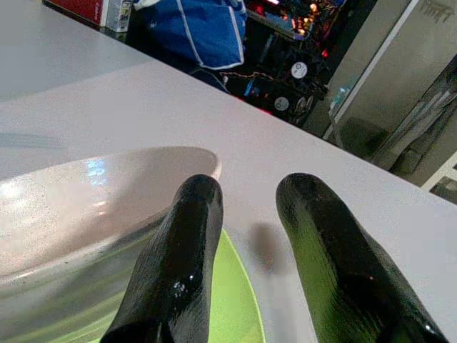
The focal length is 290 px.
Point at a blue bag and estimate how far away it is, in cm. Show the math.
Position in the image: (202, 30)
Endpoints: (153, 35), (243, 35)
Apparent size = 243 - 153 = 90 px
Real size ≈ 22.3 cm
Depth = focal length × real size / apparent size = 290 × 22.3 / 90 = 71.9 cm
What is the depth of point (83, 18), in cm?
64.1
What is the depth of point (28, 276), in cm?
8.1
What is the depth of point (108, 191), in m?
0.193
